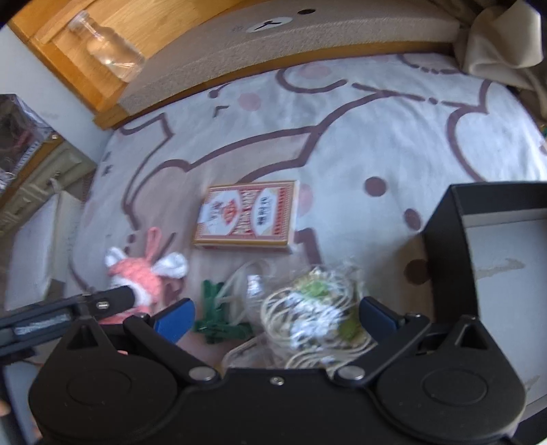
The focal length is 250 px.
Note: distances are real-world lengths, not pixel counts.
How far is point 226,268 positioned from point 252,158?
0.117 m

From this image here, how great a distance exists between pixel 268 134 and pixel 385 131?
0.125 meters

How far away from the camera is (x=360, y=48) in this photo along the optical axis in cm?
27.1

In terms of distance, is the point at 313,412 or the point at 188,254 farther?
the point at 188,254

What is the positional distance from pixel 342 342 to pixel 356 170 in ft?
0.494

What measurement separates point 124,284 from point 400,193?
0.250 m

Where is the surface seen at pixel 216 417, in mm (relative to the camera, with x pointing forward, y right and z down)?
(41, -13, 37)

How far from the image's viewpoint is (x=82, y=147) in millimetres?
429

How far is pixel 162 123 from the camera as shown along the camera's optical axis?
13.50 inches

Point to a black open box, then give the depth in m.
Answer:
[479, 260], 0.157 m

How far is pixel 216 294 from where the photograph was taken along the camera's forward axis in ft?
0.641

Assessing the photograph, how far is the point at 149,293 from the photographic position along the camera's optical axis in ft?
0.662

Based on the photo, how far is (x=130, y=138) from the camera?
364 millimetres

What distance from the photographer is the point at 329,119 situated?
249 millimetres

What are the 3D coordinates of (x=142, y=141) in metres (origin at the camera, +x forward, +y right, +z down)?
(0.343, -0.218, -0.152)

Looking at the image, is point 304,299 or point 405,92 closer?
point 304,299

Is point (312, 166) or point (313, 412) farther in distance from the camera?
point (312, 166)

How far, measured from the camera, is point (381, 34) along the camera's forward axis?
0.240 m
